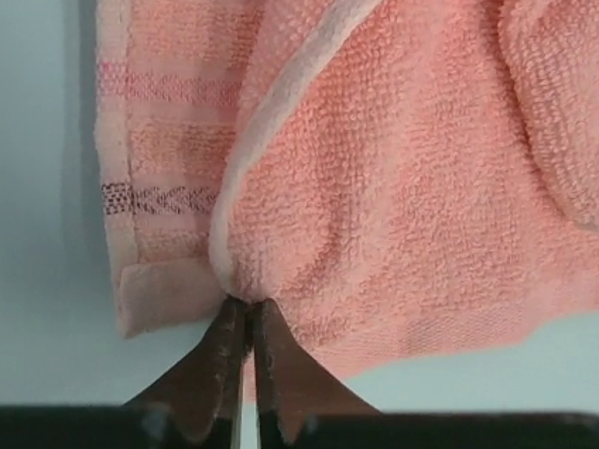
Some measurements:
(1) distance from the surface at [266, 405] to the towel near [406, 158] in mm? Number only.
Solution: 84
(2) Who's closer to the camera, the surface at [266, 405] or the towel near [406, 158]?
Solution: surface at [266, 405]
(3) Please compute the straight-line distance between the surface at [489, 319] and the surface at [298, 204]. Measure in mm. Number only.
Solution: 81
(4) How far from the camera would you say the surface at [24, 199] is in mm? Number only.
Solution: 119
(5) Guess how far the surface at [206, 28] is from the lens. Measure in mm. Number only.
Solution: 122
(6) Estimate the distance between the camera and the surface at [305, 30]. Measure in mm. Number only.
Solution: 116
(7) Quick one: depth of the surface at [134, 388] in mm? Number only.
Solution: 140
